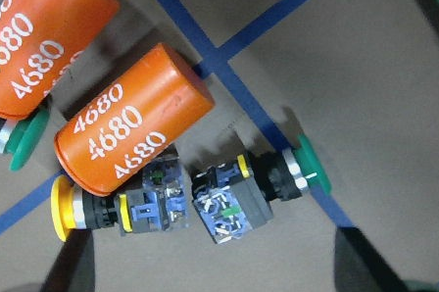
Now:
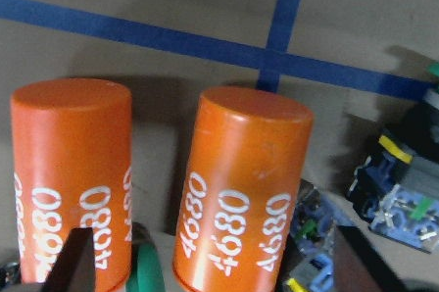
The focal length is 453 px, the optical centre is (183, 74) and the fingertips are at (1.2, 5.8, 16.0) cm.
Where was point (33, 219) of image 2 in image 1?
[2, 31]
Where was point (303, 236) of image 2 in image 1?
[150, 177]
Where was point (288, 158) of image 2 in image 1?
[183, 116]
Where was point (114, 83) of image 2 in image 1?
out of view
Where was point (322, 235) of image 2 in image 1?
[163, 183]
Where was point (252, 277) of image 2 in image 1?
[105, 172]
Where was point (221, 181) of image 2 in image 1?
[133, 99]
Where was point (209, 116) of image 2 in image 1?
[157, 56]
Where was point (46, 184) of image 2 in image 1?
[29, 17]
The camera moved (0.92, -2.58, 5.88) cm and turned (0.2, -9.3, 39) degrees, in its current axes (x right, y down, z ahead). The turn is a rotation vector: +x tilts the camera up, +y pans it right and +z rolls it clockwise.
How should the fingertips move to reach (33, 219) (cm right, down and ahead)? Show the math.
In image 1: (2, 31)
Lens distortion: small
With the camera's turn undone = (2, 31) rotated by (-0.2, 9.3, -39) degrees = (91, 129)
Disparity in y = 129 - 219 = -90 px
Pixels from centre = 129 - 74 = 55 px
Depth = (focal length * move down - pixels from centre * move ahead) / disparity = (453 * (-2.58) - 55 * 5.88) / (-90) = (-1168.74 - 323.4) / (-90) = -1492.14 / (-90) = 16.6 cm
Right of the camera = (x - centre x) * depth / focal length = (33 - 183) * 16.6 / 453 = -5.5 cm
Down from the camera = (y - centre y) * depth / focal length = (219 - 74) * 16.6 / 453 = 5.3 cm
Offset = (right, down, depth) - fingertips = (-5.5, 5.3, 16.6) - (1.2, 5.8, 16.0) = (-6.7, -0.5, 0.6) cm
Would closing now pinch that exact spot? no
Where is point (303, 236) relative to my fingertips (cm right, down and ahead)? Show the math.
In image 1: (150, 177)
Lens distortion: small
With the camera's turn undone = (150, 177) rotated by (-0.2, 9.3, -39) degrees = (292, 153)
Disparity in y = 153 - 236 = -83 px
Pixels from centre = 153 - 74 = 79 px
Depth = (focal length * move down - pixels from centre * move ahead) / disparity = (453 * (-2.58) - 79 * 5.88) / (-83) = (-1168.74 - 464.52) / (-83) = -1633.26 / (-83) = 19.7 cm
Right of the camera = (x - centre x) * depth / focal length = (303 - 183) * 19.7 / 453 = 5.2 cm
Down from the camera = (y - centre y) * depth / focal length = (236 - 74) * 19.7 / 453 = 7.0 cm
Offset = (right, down, depth) - fingertips = (5.2, 7.0, 19.7) - (1.2, 5.8, 16.0) = (4.0, 1.2, 3.7) cm
Would closing now pinch that exact spot? no
